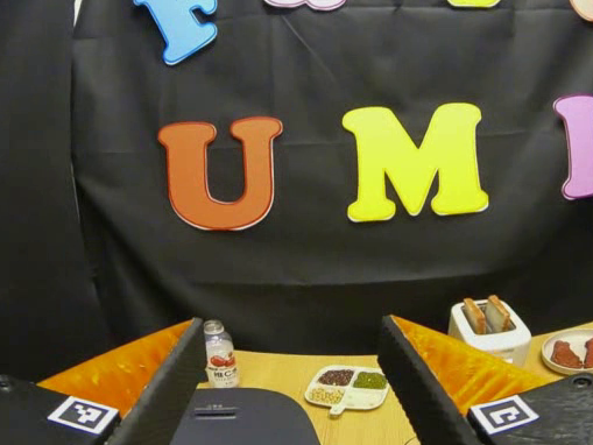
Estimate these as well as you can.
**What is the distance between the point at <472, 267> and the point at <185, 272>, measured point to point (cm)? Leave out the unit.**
68.7

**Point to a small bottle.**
<220, 353>

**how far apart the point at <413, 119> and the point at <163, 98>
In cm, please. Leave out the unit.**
61.6

